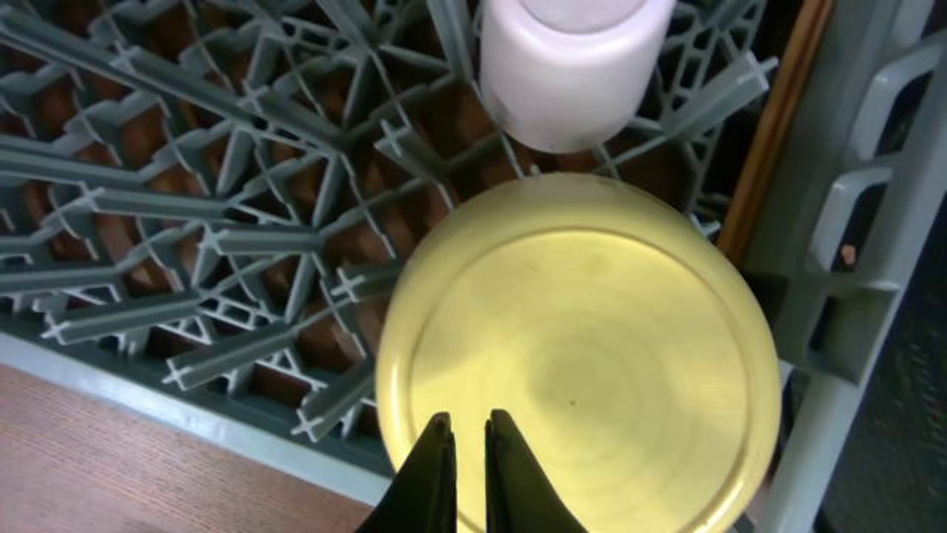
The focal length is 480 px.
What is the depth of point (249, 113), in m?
0.243
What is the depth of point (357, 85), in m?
0.239
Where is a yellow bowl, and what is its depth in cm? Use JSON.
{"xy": [577, 320], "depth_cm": 12.7}
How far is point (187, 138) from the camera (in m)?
0.246
